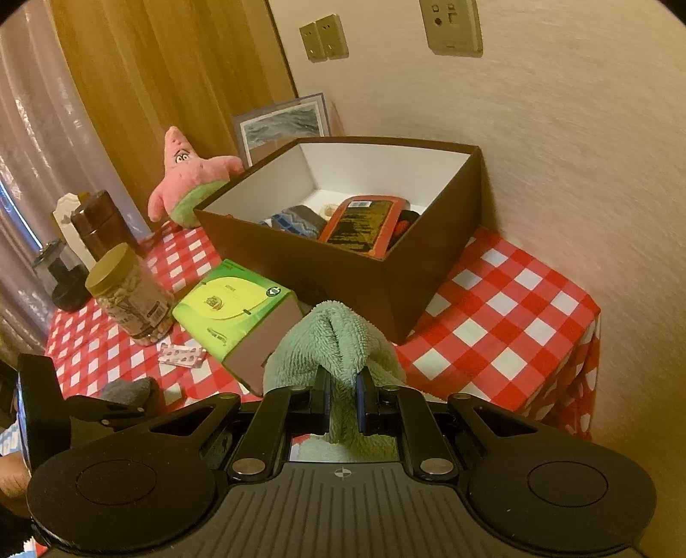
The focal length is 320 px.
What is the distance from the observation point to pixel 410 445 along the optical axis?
0.069 metres

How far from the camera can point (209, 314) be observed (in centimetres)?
30.9

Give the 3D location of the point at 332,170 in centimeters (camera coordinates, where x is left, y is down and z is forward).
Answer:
(1.7, -22.7, 55.0)

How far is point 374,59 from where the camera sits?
412 mm

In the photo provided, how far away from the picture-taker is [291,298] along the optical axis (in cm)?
31.0

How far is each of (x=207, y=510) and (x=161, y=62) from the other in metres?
0.841

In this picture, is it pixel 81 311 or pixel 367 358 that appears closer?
pixel 367 358

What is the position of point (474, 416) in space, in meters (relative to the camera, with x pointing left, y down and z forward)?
(-0.037, 0.033, 0.080)

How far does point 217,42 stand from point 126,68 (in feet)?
0.746

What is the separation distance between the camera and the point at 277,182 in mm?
541

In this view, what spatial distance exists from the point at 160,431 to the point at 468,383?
26.9 cm

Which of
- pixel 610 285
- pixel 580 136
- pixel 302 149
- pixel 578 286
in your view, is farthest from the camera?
pixel 302 149

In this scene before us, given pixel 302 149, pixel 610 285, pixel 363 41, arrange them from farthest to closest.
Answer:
pixel 302 149 > pixel 363 41 > pixel 610 285

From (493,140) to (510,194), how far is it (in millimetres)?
72

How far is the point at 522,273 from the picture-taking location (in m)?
0.346

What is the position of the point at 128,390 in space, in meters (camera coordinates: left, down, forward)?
(0.252, 0.110, 0.306)

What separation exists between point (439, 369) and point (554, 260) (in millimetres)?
206

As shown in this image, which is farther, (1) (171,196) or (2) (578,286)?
(1) (171,196)

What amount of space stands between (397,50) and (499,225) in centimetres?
29.4

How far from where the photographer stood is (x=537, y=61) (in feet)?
0.670

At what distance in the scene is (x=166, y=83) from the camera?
54.5 cm

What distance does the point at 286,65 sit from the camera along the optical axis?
663 mm

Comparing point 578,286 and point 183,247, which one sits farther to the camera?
point 183,247
